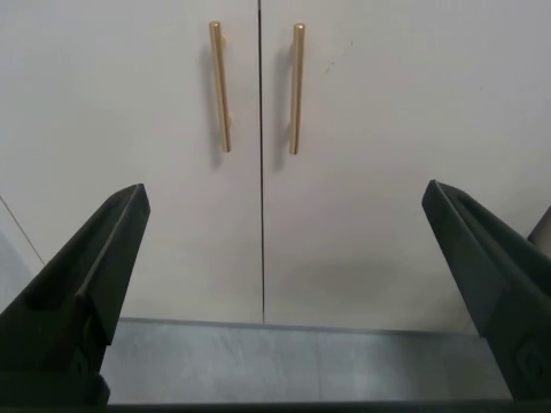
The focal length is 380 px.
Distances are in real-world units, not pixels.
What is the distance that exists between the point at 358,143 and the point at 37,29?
1.162 ft

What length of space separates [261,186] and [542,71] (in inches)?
12.57

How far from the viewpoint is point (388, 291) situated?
640mm

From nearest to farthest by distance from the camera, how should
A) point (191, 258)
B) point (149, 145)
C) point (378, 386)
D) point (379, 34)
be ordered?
point (379, 34) < point (149, 145) < point (191, 258) < point (378, 386)

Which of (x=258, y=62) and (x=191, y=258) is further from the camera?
(x=191, y=258)

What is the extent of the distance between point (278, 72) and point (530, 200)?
367 mm

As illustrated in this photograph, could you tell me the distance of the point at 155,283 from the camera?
0.648 m

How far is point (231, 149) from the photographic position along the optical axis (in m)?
0.448

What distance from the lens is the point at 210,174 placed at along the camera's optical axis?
0.476 m

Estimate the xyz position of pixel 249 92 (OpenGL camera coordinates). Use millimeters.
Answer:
(-28, 121, -397)

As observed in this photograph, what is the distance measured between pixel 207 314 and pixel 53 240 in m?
0.301

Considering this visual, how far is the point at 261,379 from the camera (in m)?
0.758

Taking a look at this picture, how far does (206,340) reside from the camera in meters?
0.809

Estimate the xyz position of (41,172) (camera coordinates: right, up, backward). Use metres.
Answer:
(-0.313, 0.045, -0.487)

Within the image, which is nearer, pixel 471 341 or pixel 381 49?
pixel 381 49

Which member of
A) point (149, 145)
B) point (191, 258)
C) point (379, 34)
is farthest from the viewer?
point (191, 258)

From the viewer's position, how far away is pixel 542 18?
0.343 m

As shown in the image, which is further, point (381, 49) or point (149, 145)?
point (149, 145)

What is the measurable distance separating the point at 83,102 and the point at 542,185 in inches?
21.99

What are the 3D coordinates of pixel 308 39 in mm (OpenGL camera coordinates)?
(30, 159, -358)

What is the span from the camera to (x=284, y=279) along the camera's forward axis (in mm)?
624

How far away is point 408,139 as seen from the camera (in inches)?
17.02

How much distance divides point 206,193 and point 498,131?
35.4 cm
